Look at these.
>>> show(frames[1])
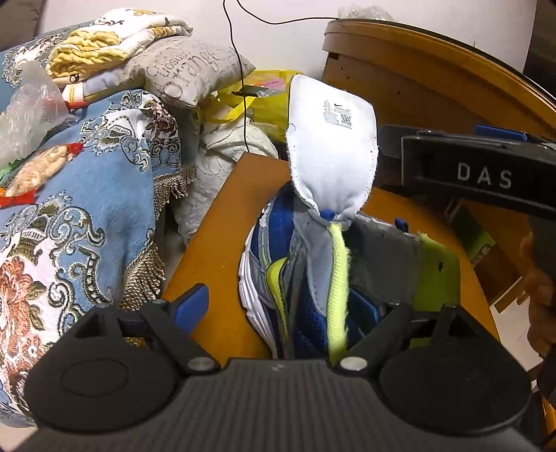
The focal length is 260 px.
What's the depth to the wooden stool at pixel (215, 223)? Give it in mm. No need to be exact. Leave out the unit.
278
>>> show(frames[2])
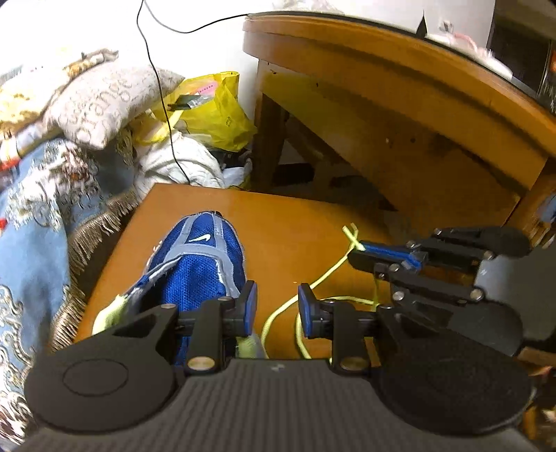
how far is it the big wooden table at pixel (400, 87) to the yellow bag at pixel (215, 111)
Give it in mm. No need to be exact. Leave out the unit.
572
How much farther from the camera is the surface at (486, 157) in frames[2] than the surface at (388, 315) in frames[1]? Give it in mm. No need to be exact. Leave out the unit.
93
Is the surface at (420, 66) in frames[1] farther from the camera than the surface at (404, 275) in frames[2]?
yes
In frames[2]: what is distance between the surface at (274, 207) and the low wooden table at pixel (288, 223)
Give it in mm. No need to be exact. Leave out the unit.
39
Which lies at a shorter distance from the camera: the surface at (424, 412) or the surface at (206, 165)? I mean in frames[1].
surface at (424, 412)
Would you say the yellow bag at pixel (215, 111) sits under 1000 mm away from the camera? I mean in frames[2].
yes
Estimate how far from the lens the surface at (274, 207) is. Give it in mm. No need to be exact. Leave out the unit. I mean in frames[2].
403
